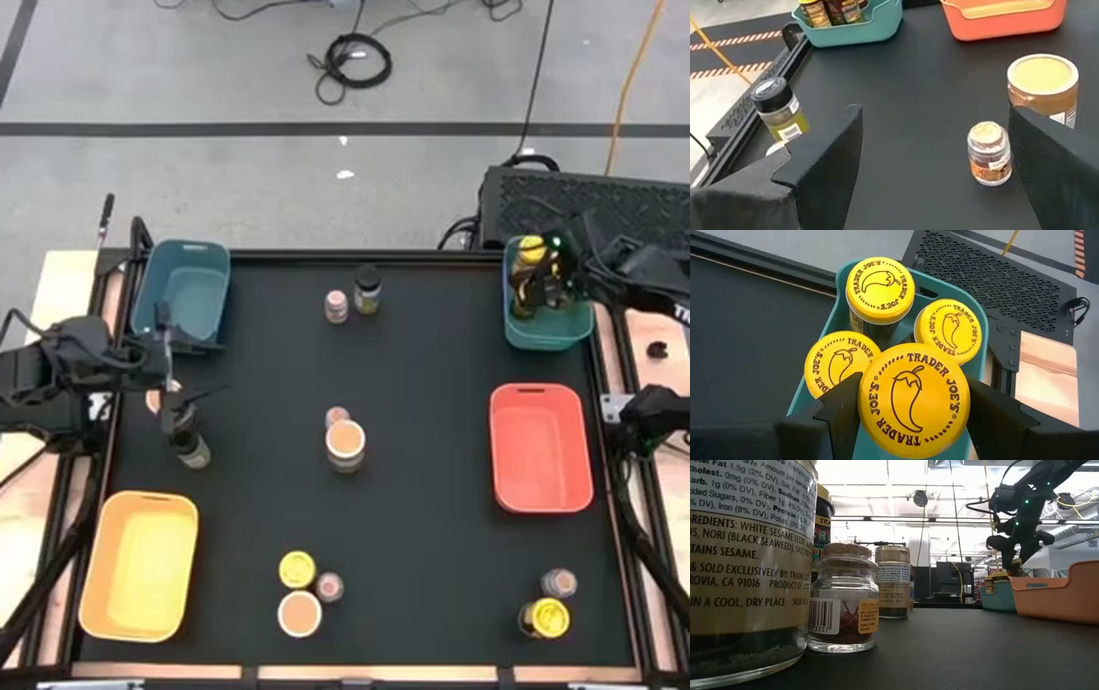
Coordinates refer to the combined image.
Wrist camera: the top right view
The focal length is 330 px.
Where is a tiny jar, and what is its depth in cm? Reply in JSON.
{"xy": [988, 150], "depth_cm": 31.1}
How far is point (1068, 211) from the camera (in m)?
0.074
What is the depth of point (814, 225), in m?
0.068
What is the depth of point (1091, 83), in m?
0.424
